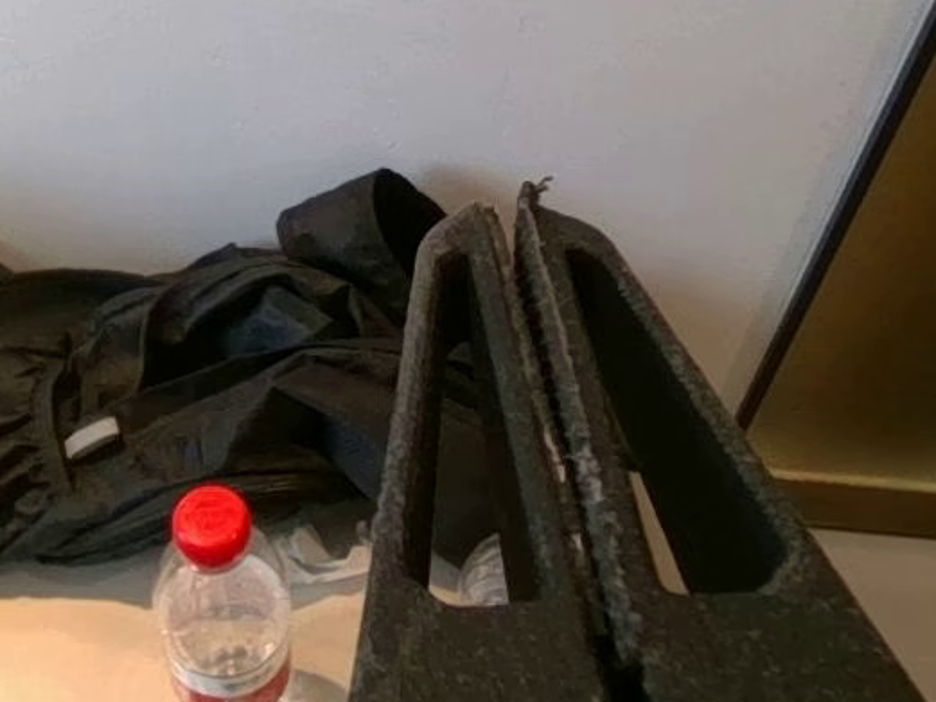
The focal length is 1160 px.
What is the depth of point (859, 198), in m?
0.70
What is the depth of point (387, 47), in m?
0.65
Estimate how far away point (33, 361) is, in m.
0.69
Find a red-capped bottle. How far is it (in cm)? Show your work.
Position in the image: (221, 595)
Endpoints: (164, 636), (290, 606)
Size in pixels = sqrt((290 - 164)**2 + (636 - 606)**2) = 130 px
Actual size ~ 5.6 cm
Distance = focal length * actual size / size in pixels = 1160 * 5.6 / 130 = 50.0 cm
